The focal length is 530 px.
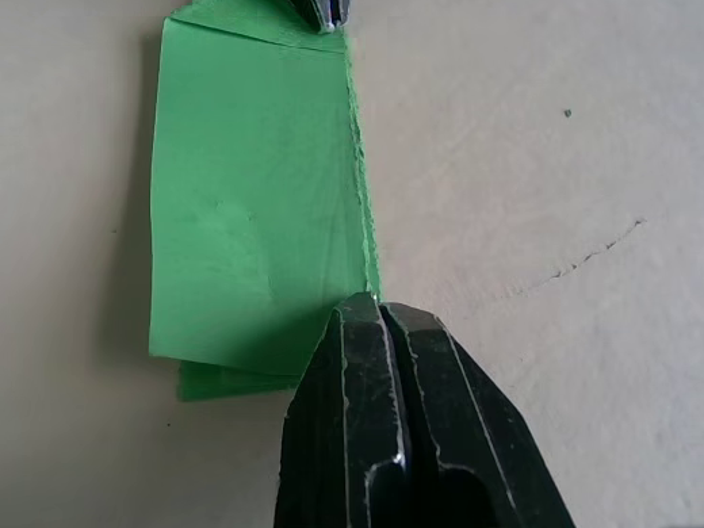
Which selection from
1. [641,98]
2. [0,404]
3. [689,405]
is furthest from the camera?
[641,98]

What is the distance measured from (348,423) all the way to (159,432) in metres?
0.050

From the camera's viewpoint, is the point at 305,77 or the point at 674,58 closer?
the point at 305,77

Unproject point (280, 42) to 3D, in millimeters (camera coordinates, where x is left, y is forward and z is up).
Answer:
(17, 124, 52)

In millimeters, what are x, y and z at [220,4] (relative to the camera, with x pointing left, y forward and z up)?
(32, 124, 62)

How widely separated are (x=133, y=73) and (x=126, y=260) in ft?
0.148

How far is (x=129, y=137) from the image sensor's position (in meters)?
0.113

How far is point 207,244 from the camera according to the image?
0.346 ft

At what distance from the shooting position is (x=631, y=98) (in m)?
0.140

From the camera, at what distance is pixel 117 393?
3.82 inches

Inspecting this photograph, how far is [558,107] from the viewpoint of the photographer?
0.445 ft

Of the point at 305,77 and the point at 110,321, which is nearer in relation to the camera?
the point at 110,321

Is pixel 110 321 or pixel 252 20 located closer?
pixel 110 321

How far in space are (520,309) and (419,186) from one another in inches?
1.39

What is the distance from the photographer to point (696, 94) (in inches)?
5.69

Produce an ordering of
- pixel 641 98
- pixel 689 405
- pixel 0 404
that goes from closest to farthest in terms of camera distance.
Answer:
pixel 0 404
pixel 689 405
pixel 641 98

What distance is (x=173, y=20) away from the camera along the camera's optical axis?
0.397 ft

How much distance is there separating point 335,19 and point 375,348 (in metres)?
0.084

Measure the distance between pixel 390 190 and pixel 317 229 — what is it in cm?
2.1

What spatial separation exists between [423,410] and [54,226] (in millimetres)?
83

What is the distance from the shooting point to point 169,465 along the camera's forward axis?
9.5 centimetres

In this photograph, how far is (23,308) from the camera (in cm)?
9.9

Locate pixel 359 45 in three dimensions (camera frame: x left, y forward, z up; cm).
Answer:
(-0.2, 13.2, 5.5)
